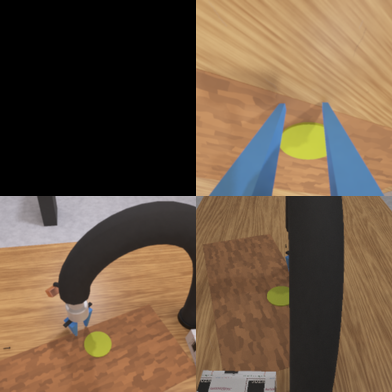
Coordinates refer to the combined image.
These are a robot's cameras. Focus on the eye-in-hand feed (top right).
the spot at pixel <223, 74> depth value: 135 millimetres.
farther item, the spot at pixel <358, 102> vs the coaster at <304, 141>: The coaster at <304, 141>.
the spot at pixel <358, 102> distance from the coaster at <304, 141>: 93 millimetres.
